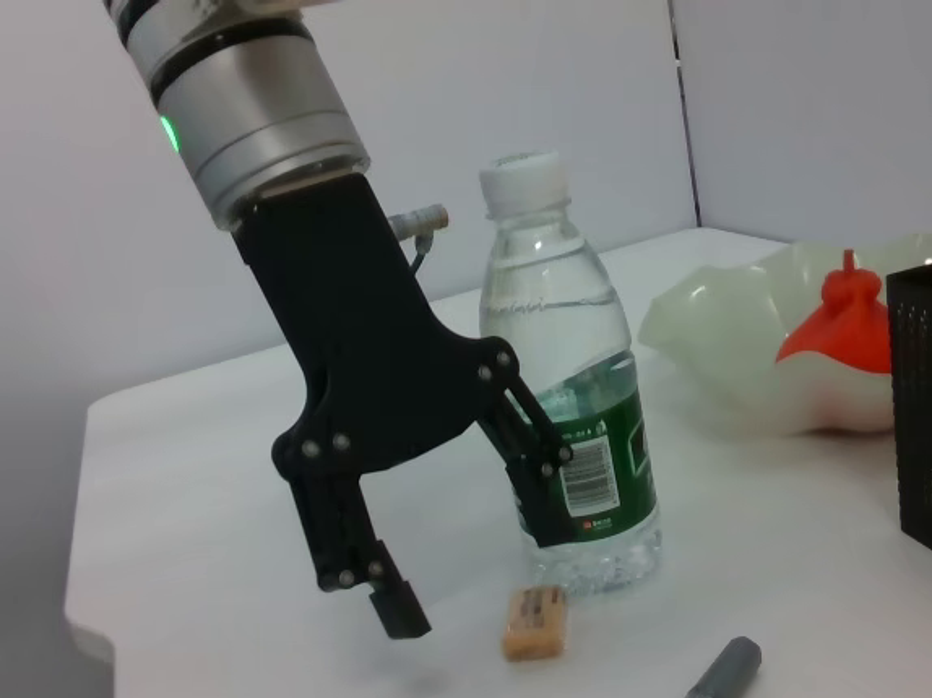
### Considering the location of the bottle at pixel 569,440, what displacement along the camera's left/right, up/down and forward/back would the eraser at pixel 535,624 need to reach it?
Options: 0.013 m right, then 0.069 m down, then 0.005 m forward | 0.013 m right, then 0.069 m up, then 0.005 m forward
0.013 m right, then 0.069 m up, then 0.005 m forward

### Is the measured width of the eraser below 0.037 m?
Options: Yes | No
Yes

